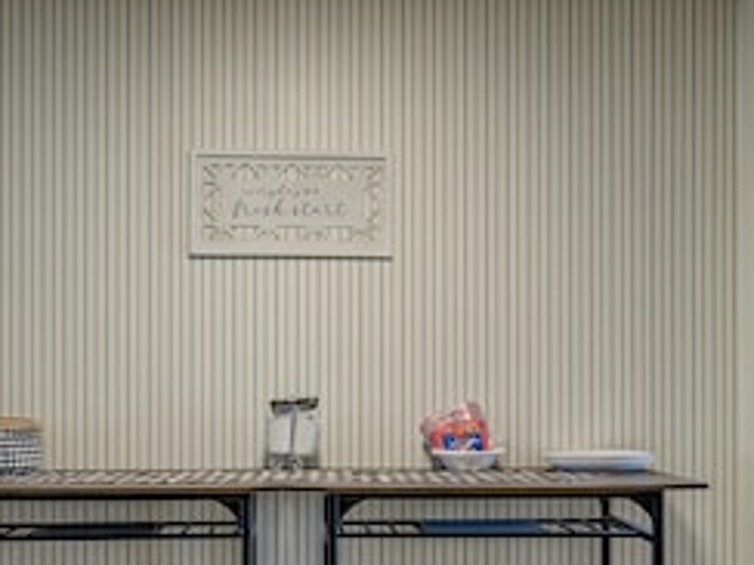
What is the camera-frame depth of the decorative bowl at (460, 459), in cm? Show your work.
Edges: (431, 461), (499, 460)
True size across the line of sight ≈ 20.9 cm
Apparent size = √((499 - 431)² + (461 - 460)²) = 68 px
Focal length ≈ 1060 px
Distance from the camera = focal length × true size / apparent size = 1060 × 20.9 / 68 = 325.8 cm
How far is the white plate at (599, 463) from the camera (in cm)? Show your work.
Edges: (545, 460), (653, 460)
True size across the line of sight ≈ 32.3 cm
Apparent size = 653 - 545 = 108 px
Distance from the camera = focal length × true size / apparent size = 1060 × 32.3 / 108 = 317.0 cm
